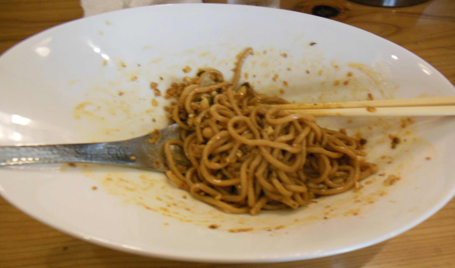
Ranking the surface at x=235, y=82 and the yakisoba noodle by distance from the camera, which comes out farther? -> surface at x=235, y=82
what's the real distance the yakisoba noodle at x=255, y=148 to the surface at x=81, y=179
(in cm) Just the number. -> 9.5
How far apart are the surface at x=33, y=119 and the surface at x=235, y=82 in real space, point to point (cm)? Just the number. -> 12.3
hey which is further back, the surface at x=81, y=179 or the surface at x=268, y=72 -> surface at x=268, y=72
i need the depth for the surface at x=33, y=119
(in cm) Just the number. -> 14.8
